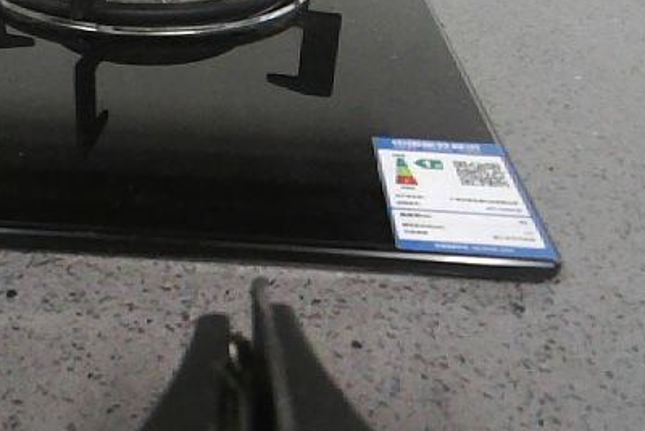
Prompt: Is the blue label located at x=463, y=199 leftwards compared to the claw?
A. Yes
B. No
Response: B

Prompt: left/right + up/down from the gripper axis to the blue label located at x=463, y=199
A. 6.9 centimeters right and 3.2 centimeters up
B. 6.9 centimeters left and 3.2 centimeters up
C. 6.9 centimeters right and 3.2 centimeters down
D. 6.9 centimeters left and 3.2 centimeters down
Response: C

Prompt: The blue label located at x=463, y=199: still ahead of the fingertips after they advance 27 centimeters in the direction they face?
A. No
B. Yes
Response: A

